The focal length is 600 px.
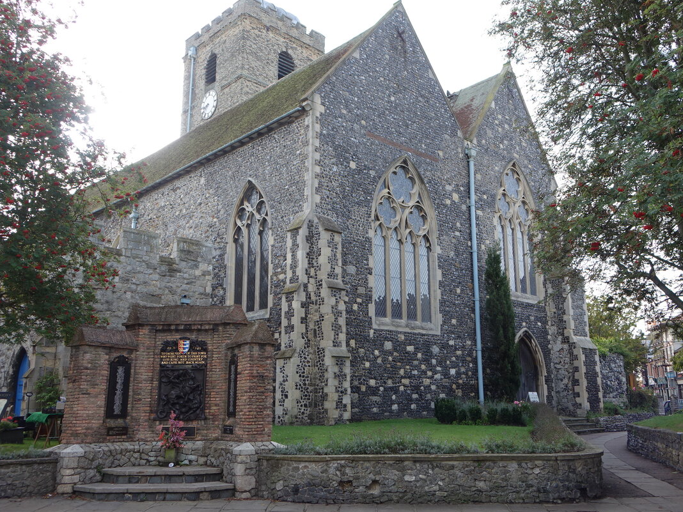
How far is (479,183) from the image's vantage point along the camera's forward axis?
22052 millimetres

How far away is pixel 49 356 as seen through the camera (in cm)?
1768

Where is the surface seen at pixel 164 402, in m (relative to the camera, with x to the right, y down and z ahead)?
(-3.23, 2.67, 11.04)

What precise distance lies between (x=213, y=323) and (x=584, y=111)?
347 inches

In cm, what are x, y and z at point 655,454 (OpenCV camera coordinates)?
(752, 475, 1421)

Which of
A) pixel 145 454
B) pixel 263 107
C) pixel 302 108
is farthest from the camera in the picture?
pixel 263 107

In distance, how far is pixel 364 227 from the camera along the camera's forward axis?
17.8 m

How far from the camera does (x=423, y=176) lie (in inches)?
787

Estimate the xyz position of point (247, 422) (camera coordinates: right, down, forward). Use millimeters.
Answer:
(-1582, 2803, 10142)

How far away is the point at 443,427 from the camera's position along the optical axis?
15182 millimetres

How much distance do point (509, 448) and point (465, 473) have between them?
0.99 metres

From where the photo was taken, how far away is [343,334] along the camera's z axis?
16.1 metres

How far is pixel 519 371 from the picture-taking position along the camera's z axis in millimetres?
20260

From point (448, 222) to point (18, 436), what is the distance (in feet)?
45.5

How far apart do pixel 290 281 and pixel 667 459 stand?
9.96 meters

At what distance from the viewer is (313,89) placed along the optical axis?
56.6 feet

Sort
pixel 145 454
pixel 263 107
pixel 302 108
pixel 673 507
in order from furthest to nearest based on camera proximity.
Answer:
1. pixel 263 107
2. pixel 302 108
3. pixel 145 454
4. pixel 673 507

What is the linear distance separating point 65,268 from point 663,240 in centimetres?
1279

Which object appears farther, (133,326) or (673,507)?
(133,326)

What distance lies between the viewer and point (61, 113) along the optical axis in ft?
39.3

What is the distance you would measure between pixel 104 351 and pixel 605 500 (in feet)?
28.8

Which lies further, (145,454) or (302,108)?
(302,108)

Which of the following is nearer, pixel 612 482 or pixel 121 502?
pixel 121 502
